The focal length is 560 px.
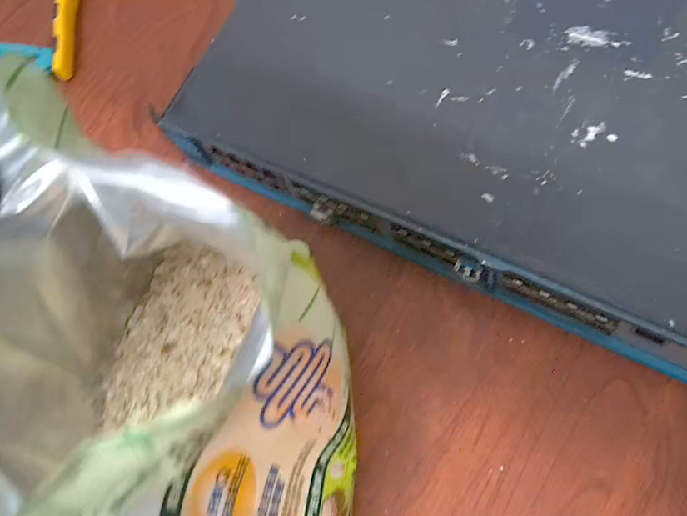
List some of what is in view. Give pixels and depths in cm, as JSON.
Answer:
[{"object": "pouch", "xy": [176, 493], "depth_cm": 16.0}]

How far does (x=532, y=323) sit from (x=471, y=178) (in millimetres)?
82

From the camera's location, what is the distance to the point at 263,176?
1.158 ft

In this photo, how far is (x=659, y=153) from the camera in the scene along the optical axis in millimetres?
288

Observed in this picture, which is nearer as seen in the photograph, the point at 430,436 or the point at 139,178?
the point at 139,178

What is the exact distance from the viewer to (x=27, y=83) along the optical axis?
16.6 cm

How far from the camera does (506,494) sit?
280 millimetres

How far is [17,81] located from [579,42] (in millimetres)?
286

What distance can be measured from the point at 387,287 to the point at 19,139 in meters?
0.22

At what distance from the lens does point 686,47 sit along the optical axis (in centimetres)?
30.8

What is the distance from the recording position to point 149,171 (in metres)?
0.15

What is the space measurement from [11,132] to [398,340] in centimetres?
22.2

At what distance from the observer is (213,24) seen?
1.516ft

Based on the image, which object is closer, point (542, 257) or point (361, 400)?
point (542, 257)

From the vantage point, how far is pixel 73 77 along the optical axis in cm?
47.6

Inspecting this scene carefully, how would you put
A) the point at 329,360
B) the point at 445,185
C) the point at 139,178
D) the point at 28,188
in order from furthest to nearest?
the point at 445,185, the point at 329,360, the point at 28,188, the point at 139,178

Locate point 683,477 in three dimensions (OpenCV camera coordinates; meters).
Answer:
(0.163, 0.099, 0.265)

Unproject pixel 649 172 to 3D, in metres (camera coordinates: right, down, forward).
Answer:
(0.154, -0.040, 0.286)
